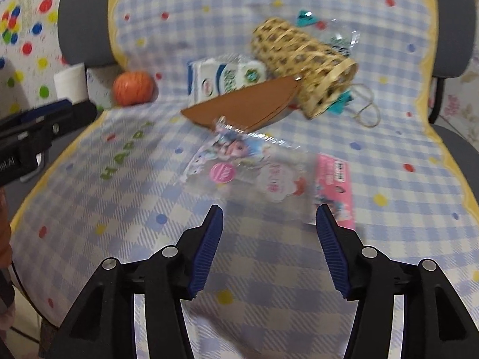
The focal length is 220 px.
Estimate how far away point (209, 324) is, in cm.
9.9
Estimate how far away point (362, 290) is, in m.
0.061
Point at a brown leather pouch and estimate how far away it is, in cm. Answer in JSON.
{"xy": [245, 107], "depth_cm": 23.0}
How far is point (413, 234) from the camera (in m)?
0.151
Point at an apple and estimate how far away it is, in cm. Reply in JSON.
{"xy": [133, 88], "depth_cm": 30.3}
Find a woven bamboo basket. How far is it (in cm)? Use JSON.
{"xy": [300, 61], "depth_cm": 22.3}
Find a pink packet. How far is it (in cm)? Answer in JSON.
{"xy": [335, 183], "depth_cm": 19.0}
